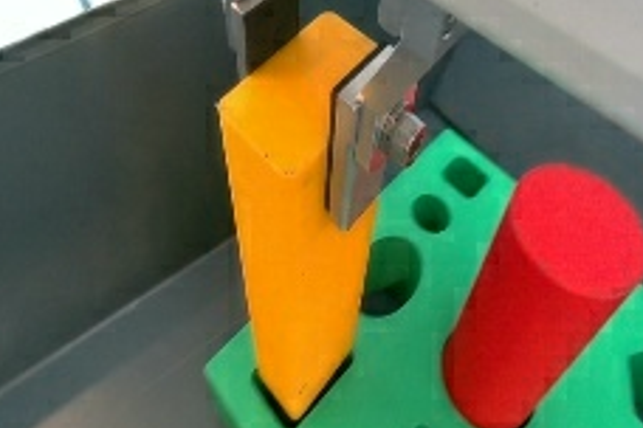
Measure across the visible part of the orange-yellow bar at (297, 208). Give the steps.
Actual size ≈ 15.5 cm
Edge pixels: (297, 38), (297, 418)
Apparent size = 418 - 38 = 380 px
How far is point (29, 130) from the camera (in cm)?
25.1
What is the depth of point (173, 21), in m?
0.271
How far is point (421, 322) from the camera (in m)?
0.263
